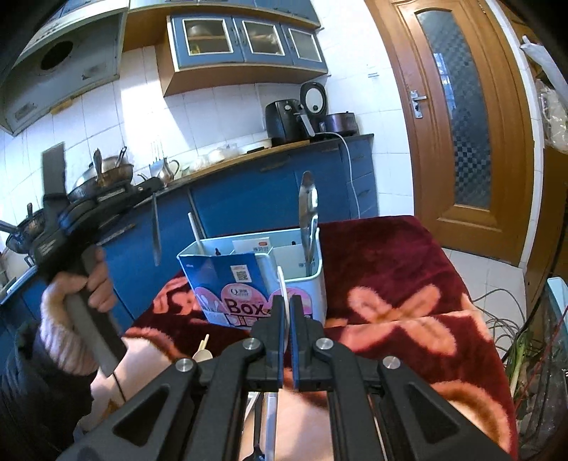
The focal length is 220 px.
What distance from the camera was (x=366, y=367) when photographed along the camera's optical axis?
0.07 metres

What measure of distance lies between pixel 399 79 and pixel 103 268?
5.080 ft

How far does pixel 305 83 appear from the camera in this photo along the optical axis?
1195mm

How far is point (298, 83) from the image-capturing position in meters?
1.38

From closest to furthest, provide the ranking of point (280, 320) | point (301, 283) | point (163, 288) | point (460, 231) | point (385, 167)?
point (280, 320) → point (301, 283) → point (163, 288) → point (460, 231) → point (385, 167)

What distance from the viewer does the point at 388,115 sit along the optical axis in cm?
111.6

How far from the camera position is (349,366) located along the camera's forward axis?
0.212ft

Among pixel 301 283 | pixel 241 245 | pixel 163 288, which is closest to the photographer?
pixel 301 283

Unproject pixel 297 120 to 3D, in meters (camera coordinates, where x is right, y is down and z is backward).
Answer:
(0.074, -0.717, -1.089)

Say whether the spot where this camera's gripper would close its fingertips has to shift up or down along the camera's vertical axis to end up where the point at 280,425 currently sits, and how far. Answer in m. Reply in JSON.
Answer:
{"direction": "down", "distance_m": 0.133}

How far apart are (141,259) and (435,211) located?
5.201 feet

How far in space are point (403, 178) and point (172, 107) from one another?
1517mm

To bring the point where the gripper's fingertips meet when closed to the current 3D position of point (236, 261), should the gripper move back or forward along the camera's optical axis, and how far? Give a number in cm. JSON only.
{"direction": "forward", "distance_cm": 10.8}

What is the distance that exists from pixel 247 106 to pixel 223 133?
0.27 meters

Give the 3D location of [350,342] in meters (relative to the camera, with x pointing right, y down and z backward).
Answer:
(0.076, 0.110, -0.226)

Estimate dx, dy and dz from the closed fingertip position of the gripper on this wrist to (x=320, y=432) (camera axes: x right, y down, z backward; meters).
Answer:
(0.031, 0.131, -0.011)

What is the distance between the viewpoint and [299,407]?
16.9cm

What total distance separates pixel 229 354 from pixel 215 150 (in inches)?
43.17

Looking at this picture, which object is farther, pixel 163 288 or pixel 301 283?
pixel 163 288

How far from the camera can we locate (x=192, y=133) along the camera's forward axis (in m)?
1.05

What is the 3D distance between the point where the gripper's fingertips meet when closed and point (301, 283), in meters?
0.11

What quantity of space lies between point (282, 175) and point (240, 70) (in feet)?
2.33

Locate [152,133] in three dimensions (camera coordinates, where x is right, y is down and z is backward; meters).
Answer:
(-0.712, -0.611, -0.901)

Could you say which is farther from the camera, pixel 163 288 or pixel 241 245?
pixel 163 288

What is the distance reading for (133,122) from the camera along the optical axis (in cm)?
81.0

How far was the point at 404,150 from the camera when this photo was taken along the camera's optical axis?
3.830 feet

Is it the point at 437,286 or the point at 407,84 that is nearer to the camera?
the point at 437,286
